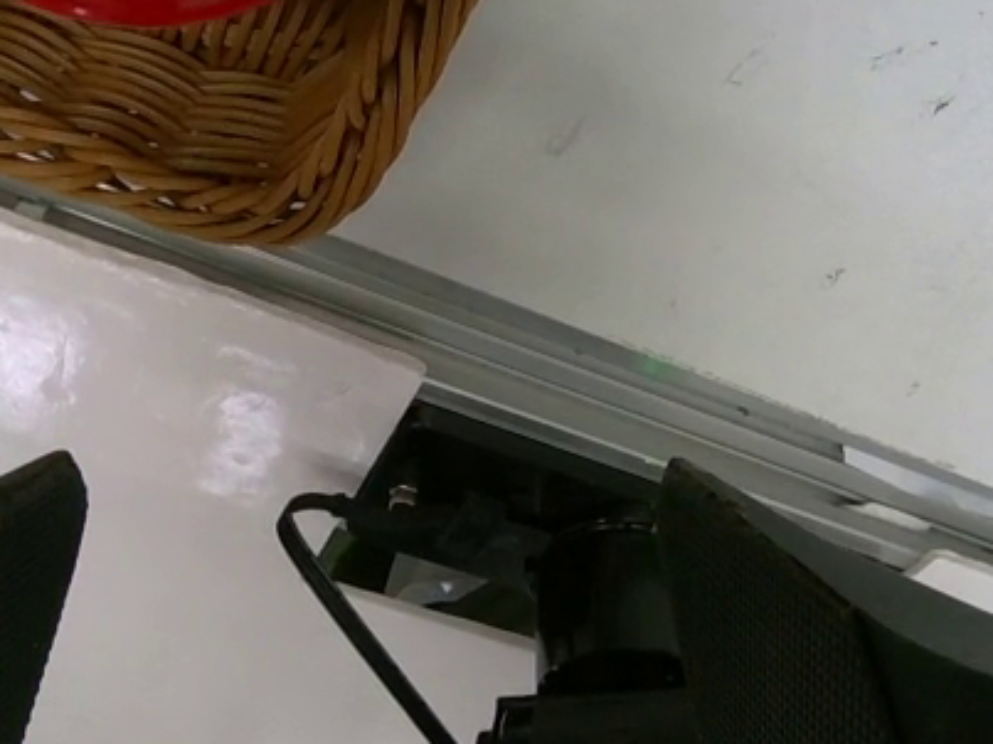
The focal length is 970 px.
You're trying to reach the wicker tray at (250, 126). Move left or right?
Left.
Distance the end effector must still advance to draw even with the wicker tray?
About 10.6 centimeters.
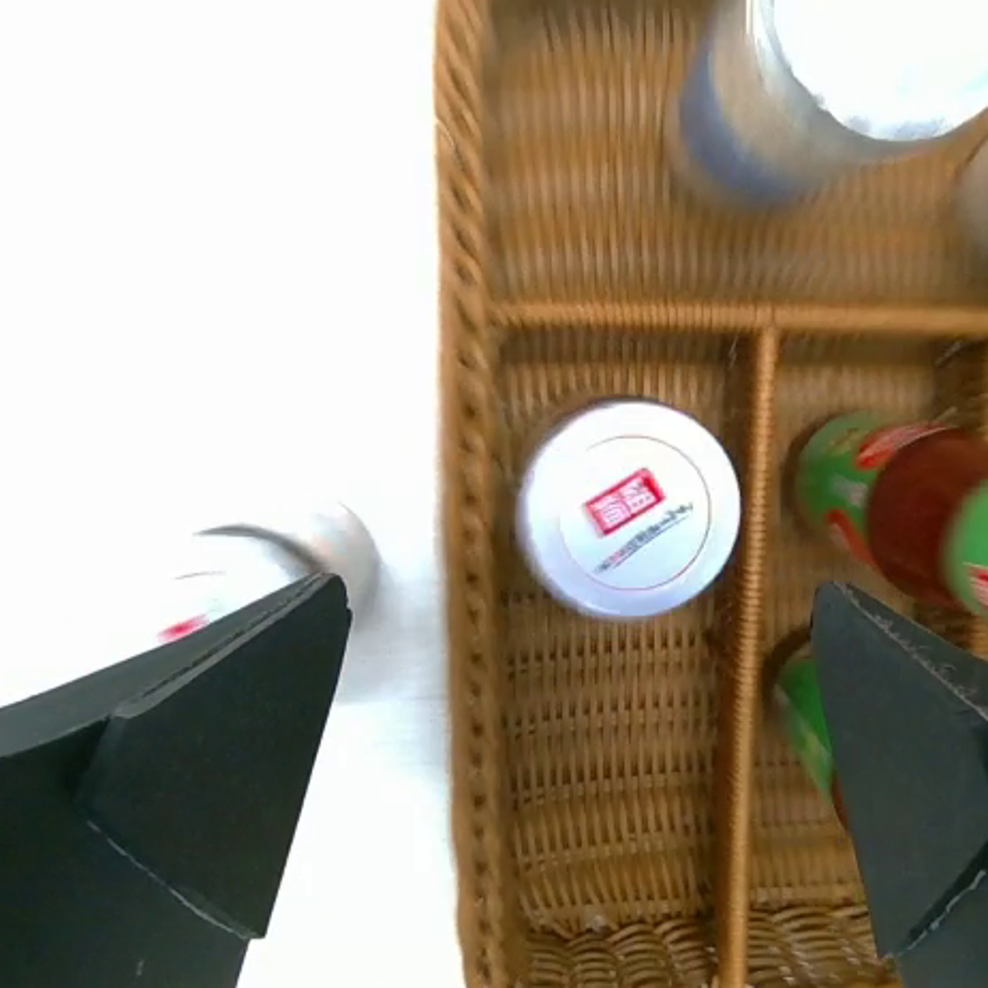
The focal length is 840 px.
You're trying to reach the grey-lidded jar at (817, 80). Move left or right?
Right.
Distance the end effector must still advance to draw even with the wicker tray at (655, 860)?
About 2.9 centimeters.
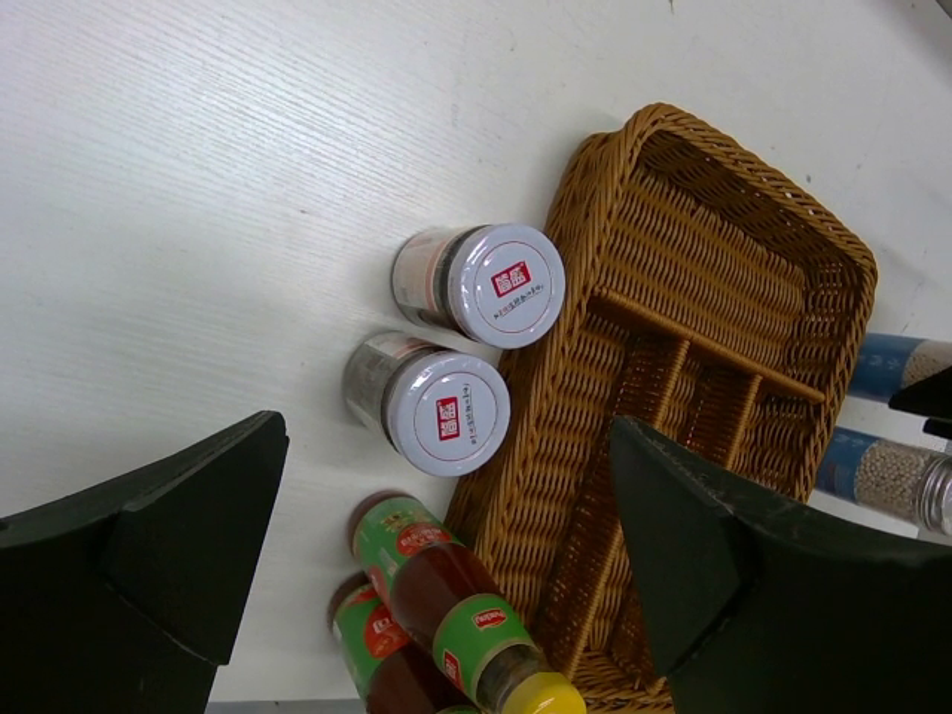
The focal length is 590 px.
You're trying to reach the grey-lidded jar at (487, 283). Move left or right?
Right.
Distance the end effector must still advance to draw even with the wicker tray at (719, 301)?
About 25.9 centimeters.
